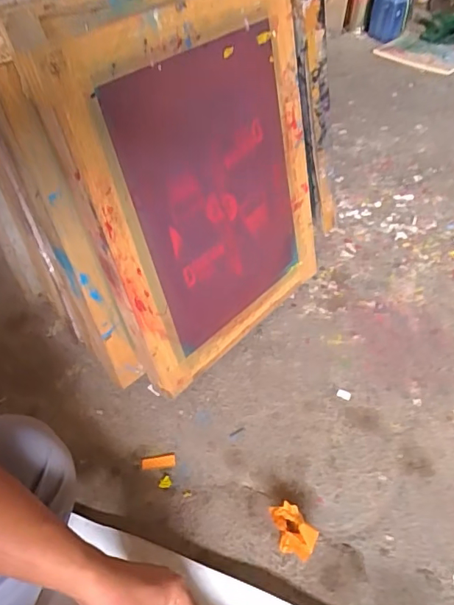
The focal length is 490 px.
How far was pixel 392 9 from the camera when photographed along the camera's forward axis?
5.152ft

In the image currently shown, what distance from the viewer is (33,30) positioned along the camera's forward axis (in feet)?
1.525

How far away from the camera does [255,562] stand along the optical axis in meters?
0.579

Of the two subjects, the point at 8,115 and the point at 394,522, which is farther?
the point at 394,522

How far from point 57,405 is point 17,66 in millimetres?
462

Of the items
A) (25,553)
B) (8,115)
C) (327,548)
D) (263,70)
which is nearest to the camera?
(25,553)

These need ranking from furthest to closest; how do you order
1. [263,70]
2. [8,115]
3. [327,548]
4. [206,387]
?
[206,387] → [263,70] → [327,548] → [8,115]

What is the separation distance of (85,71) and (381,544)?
2.073 feet

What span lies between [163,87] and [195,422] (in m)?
0.442

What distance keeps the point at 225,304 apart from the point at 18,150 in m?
0.355

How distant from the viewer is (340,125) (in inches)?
50.56

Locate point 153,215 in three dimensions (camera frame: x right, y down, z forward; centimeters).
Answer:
(-9.4, -11.1, 62.2)

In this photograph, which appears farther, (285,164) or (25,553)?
(285,164)

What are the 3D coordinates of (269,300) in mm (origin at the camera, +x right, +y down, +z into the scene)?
(71, -3, 815)

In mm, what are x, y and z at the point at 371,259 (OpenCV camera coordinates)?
(277, -83, 944)

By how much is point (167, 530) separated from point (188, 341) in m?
0.252

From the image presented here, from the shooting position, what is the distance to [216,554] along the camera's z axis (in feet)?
1.915

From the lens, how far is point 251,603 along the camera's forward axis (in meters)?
0.534

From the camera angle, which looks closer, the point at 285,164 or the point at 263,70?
the point at 263,70

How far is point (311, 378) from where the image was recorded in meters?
0.758

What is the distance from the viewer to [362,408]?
721mm

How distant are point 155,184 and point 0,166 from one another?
207 millimetres

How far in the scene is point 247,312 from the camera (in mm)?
782
